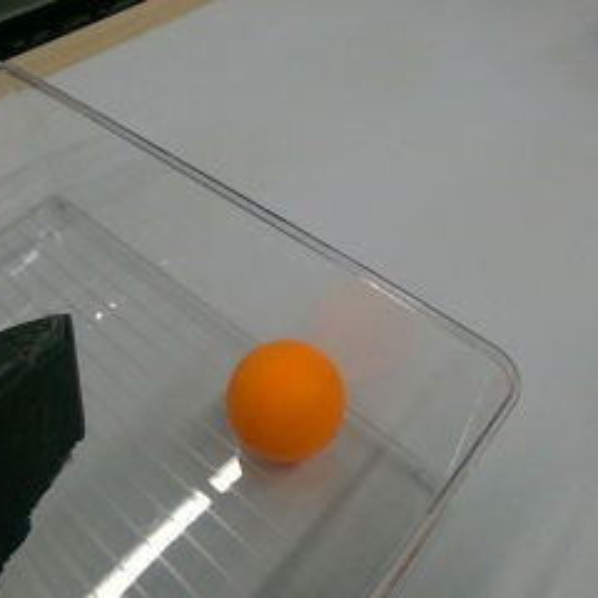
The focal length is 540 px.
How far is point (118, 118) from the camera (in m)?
0.346
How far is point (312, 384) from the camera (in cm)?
16.9
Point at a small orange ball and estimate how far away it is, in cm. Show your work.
Pixel: (287, 384)
Edge pixels: (286, 340), (286, 462)
Span in the image = 462 - 340 = 122 px
Actual span: about 3.9 cm
Distance from the camera = focal length * actual span / span in the image = 540 * 3.9 / 122 = 17.3 cm
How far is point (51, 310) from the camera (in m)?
0.243
